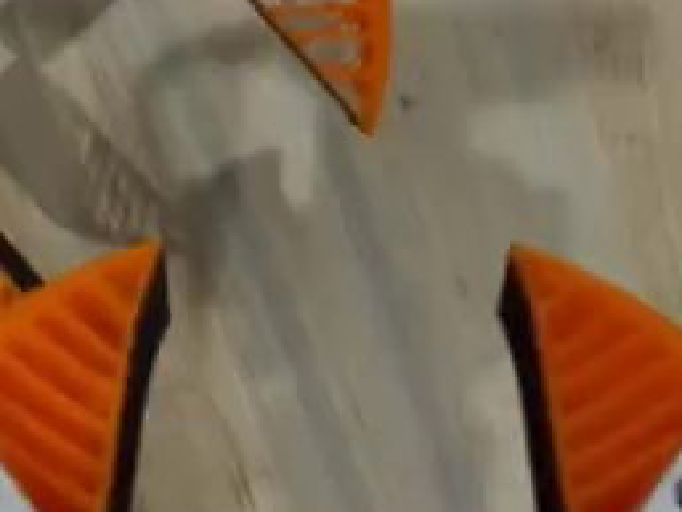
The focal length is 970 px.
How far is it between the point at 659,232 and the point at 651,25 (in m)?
0.087

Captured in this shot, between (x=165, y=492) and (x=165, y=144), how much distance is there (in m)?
0.164

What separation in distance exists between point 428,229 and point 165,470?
16.6 cm

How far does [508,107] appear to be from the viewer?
0.408m

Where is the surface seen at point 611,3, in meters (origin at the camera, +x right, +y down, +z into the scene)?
(0.110, -0.103, 0.397)

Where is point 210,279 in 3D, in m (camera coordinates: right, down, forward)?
(-0.058, 0.011, 0.428)

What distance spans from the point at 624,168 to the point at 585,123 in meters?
0.026

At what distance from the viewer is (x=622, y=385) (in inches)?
5.74

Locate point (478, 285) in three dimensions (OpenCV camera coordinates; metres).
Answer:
(0.060, 0.013, 0.428)

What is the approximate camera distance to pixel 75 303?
0.527ft

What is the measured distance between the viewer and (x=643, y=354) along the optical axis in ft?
0.494

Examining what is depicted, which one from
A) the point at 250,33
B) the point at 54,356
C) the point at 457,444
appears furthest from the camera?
the point at 457,444

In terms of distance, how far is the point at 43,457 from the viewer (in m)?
0.131

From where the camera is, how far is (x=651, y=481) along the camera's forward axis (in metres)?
0.129

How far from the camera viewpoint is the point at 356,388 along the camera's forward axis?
0.440m

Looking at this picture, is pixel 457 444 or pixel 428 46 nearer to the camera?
pixel 428 46

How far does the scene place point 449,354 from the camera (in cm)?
43.6

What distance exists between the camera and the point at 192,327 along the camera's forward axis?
43.3 centimetres

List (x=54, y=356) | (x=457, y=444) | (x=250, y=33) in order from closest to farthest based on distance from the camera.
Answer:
(x=54, y=356) → (x=250, y=33) → (x=457, y=444)

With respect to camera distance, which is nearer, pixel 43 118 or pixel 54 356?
pixel 54 356

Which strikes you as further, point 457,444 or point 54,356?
point 457,444

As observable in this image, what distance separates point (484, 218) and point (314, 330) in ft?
0.293
